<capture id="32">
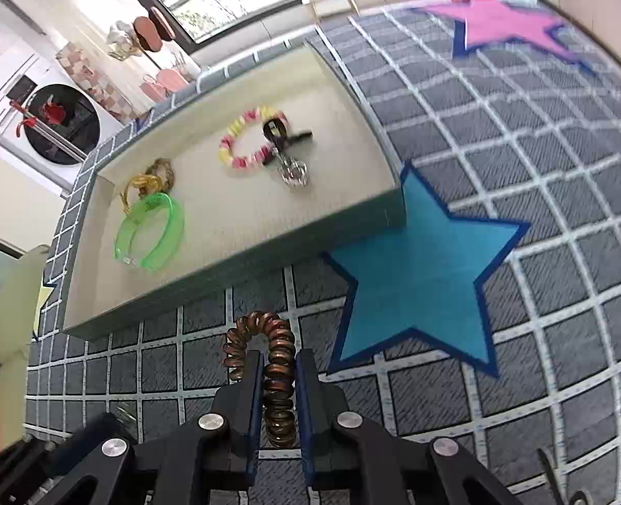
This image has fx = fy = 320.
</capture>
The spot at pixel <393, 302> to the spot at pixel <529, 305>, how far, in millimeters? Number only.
75
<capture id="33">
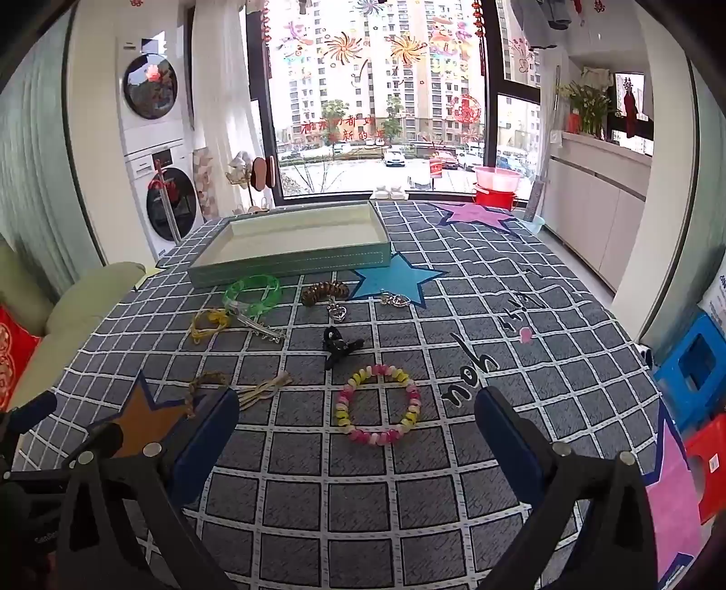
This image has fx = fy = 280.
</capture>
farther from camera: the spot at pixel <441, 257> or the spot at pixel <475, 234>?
spot at pixel <475, 234>
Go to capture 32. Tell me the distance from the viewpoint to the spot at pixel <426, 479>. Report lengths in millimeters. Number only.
61
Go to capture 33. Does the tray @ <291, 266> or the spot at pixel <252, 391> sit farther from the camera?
tray @ <291, 266>
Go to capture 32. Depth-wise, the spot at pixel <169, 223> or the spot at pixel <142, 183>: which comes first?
spot at pixel <169, 223>
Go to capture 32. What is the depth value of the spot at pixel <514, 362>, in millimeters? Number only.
124
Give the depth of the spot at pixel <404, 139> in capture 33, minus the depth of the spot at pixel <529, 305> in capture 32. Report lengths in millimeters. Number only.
1706
